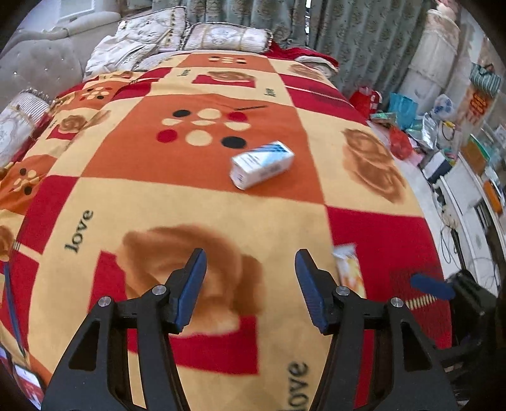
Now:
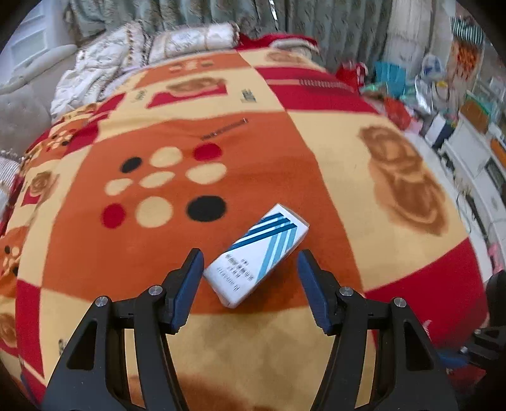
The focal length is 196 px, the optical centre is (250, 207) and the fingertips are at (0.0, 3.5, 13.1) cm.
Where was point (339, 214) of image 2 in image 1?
[315, 163]
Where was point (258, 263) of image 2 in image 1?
[264, 160]
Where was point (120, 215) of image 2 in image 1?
[173, 136]
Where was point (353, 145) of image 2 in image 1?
[334, 134]
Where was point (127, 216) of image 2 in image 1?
[178, 137]
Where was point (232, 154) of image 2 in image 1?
[254, 120]
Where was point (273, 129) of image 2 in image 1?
[284, 115]
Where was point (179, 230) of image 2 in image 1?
[216, 149]
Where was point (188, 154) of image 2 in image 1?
[225, 115]
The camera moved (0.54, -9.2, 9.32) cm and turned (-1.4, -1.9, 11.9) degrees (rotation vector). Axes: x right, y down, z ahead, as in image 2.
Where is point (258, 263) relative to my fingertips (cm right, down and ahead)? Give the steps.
Match in image 1: (264, 160)
Lens distortion: small
Without the rotation = (264, 160) rotated by (1.4, 1.9, -11.9) degrees = (260, 152)
Disparity in y = 152 - 263 = -111 px
Pixels from centre = 152 - 207 = -55 px
Depth = (focal length * move down - pixels from centre * move ahead) / disparity = (196 * (-9.2) - (-55) * 9.32) / (-111) = (-1803.2 - (-512.6)) / (-111) = -1290.6 / (-111) = 11.6 cm
Right of the camera = (x - centre x) * depth / focal length = (258 - 250) * 11.6 / 196 = 0.5 cm
Down from the camera = (y - centre y) * depth / focal length = (263 - 207) * 11.6 / 196 = 3.3 cm
Offset = (right, down, depth) - fingertips = (0.5, 3.3, 11.6) - (0.0, 3.5, 13.1) = (0.5, -0.2, -1.5) cm
Between the fingers? yes
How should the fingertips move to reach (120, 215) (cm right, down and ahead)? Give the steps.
Match in image 1: (173, 136)
Lens distortion: too large to triangulate
Estimated depth: about 16.3 cm
Right of the camera: about -12.8 cm
Down from the camera: about 0.8 cm
Offset = (right, down, depth) - fingertips = (-12.8, 0.8, 16.3) - (0.0, 3.5, 13.1) = (-12.8, -2.7, 3.2) cm
Between the fingers? no
